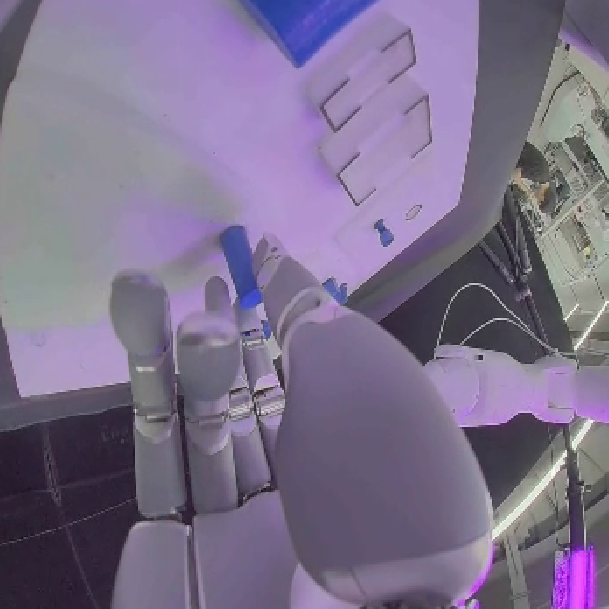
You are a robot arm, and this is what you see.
Does pixel x=336, y=223 fall at a range of less than 96mm from the camera?

no

Which sits in front relative to the camera, pixel x=214, y=175 or pixel x=399, y=210?

Comparing pixel x=214, y=175 and pixel x=399, y=210, the smaller distance from the camera belongs to pixel x=214, y=175.

Ranking pixel x=119, y=263 and pixel x=461, y=130 by distance from the camera, which comes out farther?

Of pixel x=119, y=263 and pixel x=461, y=130, the one with the larger depth is pixel x=461, y=130.

Estimate the camera's range to pixel x=457, y=186.

The camera sees pixel x=457, y=186 at a depth of 248mm.

